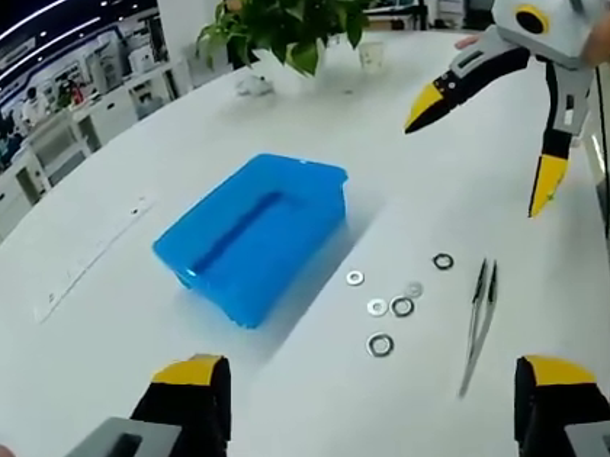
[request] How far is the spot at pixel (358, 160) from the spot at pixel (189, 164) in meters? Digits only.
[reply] 0.300
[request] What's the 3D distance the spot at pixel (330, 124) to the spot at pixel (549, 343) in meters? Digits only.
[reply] 0.459
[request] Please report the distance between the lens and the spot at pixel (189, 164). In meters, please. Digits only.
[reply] 0.509
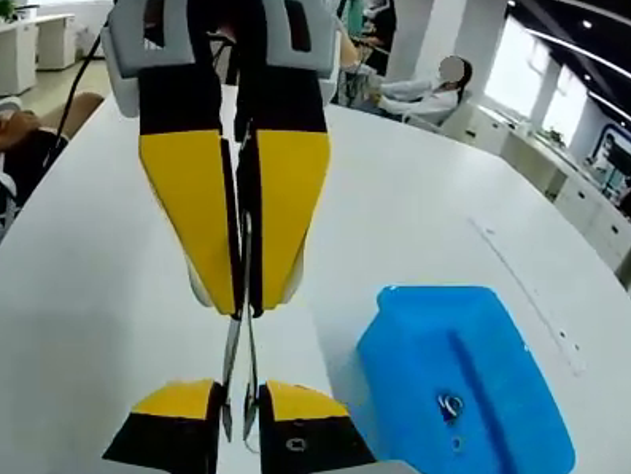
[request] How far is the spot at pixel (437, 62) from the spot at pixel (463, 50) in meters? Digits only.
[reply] 0.403
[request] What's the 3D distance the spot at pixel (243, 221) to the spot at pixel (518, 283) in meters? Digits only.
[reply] 0.434
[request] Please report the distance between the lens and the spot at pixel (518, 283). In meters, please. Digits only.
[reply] 0.395
